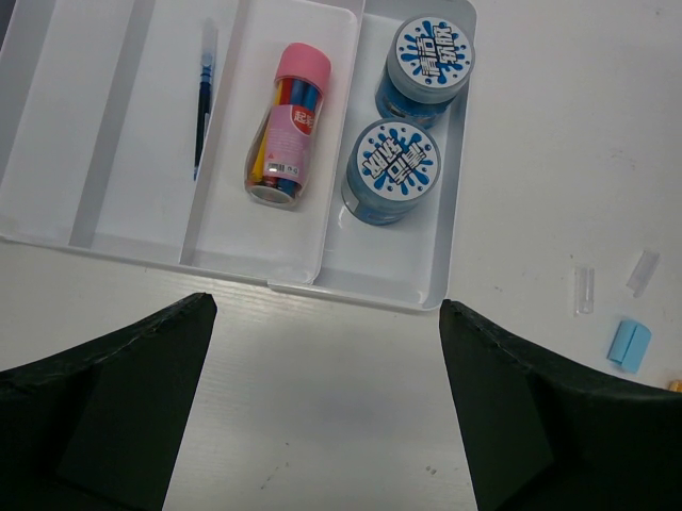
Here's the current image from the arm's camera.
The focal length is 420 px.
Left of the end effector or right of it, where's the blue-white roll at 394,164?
I'd say right.
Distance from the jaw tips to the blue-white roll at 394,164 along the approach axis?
15.6 cm along the approach axis.
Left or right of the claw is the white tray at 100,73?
It's left for the white tray at 100,73.
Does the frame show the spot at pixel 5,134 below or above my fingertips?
The spot at pixel 5,134 appears above the fingertips in the frame.
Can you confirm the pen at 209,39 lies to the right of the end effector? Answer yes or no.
No
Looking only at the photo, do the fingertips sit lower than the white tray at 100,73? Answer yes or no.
Yes.
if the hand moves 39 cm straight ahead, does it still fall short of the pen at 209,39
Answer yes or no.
No
